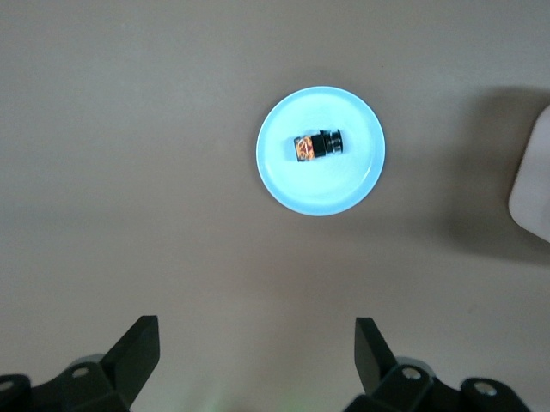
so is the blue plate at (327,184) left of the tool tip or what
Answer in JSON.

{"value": false}

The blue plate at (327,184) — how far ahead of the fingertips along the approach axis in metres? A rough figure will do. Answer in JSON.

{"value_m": 0.35}

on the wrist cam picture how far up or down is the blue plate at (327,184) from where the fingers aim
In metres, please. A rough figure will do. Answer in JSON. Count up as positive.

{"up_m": 0.07}

